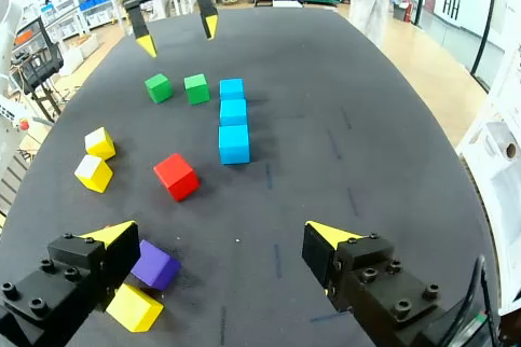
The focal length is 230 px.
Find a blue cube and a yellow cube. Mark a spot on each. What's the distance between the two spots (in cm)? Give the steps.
Blue cube: pixel (235, 152), depth ≈ 23.3 cm
Yellow cube: pixel (94, 174), depth ≈ 22.0 cm
Gap in the image plane ≈ 15.8 cm
Depth gap = 23.3 - 22.0 = 1.3 cm
Straight-line distance = √(gap in the image plane² + depth gap²) = √(15.8² + 1.3²) = 15.9 cm
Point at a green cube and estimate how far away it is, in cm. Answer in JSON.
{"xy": [194, 83], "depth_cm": 31.0}
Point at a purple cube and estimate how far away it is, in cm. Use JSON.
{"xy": [155, 266], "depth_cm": 15.1}
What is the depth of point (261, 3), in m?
2.92
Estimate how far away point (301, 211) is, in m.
0.20
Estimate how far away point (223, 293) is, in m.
0.16
